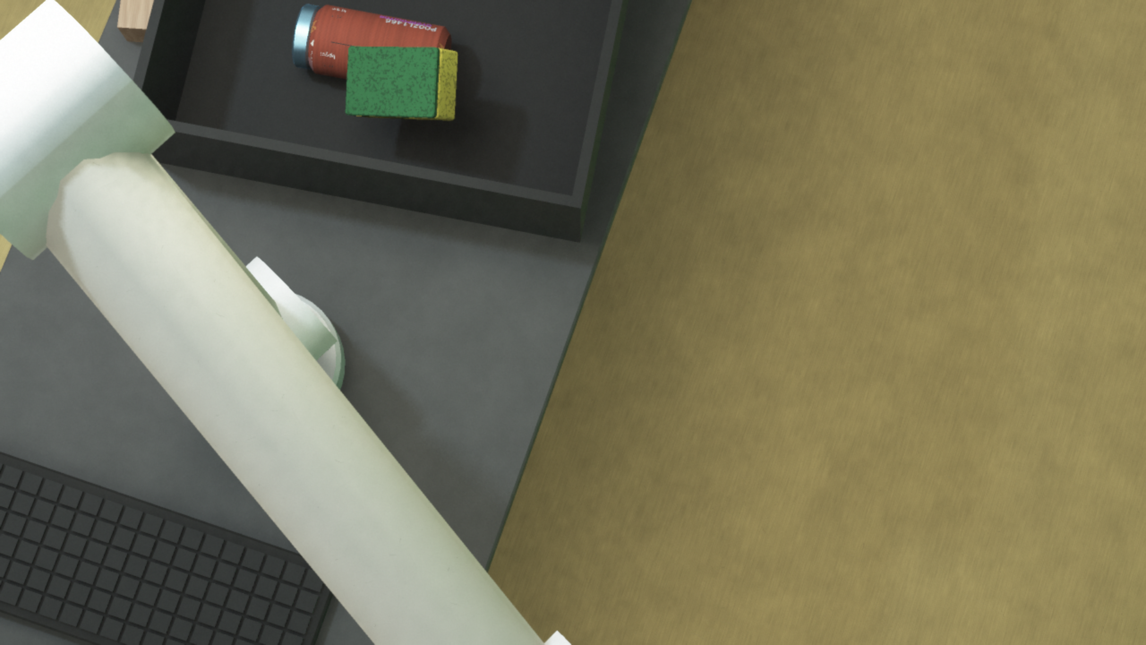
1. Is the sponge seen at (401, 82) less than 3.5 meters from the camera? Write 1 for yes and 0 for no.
1
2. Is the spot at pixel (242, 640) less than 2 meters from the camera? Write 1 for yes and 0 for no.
1
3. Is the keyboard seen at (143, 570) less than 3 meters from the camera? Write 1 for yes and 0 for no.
1
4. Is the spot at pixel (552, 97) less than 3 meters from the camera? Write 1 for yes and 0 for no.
1
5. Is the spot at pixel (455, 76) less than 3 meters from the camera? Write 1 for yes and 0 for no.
1
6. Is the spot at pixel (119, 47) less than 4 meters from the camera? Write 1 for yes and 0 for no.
1
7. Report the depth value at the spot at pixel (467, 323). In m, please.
Somewhere near 1.56 meters.
